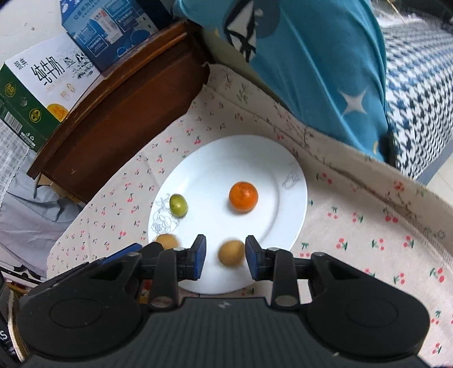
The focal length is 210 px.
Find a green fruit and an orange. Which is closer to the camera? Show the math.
Green fruit: pixel (178, 205), depth ≈ 25.4 cm
Orange: pixel (243, 196), depth ≈ 21.2 cm
Compare the depths: 21.2 < 25.4
Closer to the camera: orange
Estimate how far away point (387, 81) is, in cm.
15.1
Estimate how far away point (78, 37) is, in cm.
37.2
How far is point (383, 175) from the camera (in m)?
0.130
